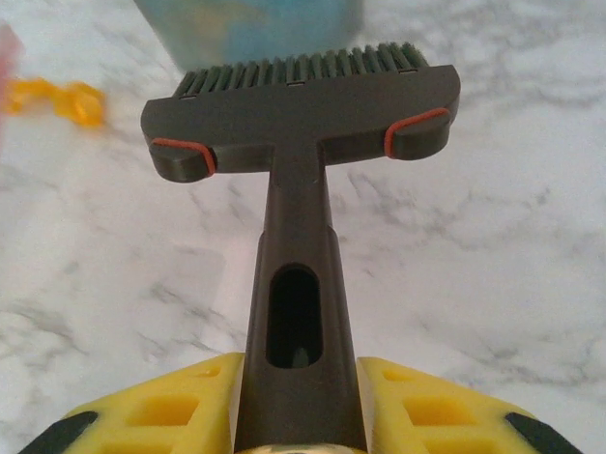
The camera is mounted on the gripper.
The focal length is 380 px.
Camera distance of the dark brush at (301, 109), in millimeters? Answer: The depth is 162 millimeters.
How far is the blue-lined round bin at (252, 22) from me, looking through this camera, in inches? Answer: It's about 11.8 inches away.
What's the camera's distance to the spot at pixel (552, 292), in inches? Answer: It's roughly 9.7 inches from the lens.
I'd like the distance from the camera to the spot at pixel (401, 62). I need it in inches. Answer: Maybe 7.6 inches.
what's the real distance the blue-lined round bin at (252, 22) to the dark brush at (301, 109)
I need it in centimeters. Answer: That's roughly 18.3 centimeters.
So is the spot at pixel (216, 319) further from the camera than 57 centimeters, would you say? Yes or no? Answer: No.
